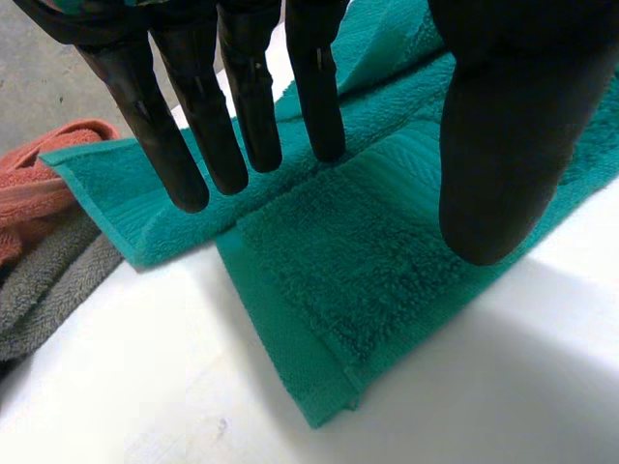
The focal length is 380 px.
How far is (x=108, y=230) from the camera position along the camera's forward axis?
234 mm

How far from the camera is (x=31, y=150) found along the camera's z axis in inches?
12.46

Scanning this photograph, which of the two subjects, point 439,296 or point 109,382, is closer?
point 439,296

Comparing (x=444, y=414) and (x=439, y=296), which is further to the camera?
(x=439, y=296)

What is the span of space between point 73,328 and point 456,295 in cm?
21.7

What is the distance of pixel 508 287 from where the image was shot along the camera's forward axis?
0.105m

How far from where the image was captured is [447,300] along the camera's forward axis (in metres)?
0.110

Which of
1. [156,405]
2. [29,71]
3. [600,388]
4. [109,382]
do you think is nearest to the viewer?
[600,388]

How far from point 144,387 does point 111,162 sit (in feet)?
0.523

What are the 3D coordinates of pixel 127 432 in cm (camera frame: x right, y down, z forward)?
(-6.8, 7.4, 14.0)

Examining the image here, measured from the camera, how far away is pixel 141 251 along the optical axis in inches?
8.61

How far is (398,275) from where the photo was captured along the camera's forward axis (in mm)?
124

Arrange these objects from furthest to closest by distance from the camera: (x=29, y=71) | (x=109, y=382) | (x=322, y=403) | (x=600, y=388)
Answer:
1. (x=29, y=71)
2. (x=109, y=382)
3. (x=322, y=403)
4. (x=600, y=388)

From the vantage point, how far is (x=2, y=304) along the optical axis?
0.694 ft

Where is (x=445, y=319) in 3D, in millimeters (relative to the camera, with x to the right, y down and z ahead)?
(38, 24, 106)

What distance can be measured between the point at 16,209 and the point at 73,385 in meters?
0.108

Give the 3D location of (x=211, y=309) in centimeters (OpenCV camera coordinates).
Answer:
(-4.3, 3.3, 16.6)

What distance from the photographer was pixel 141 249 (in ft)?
0.718

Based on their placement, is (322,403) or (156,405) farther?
(156,405)

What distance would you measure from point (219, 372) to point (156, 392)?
31 millimetres

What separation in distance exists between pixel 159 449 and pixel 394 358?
3.40 inches

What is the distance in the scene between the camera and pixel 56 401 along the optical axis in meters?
0.178

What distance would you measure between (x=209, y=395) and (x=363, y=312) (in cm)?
6.2
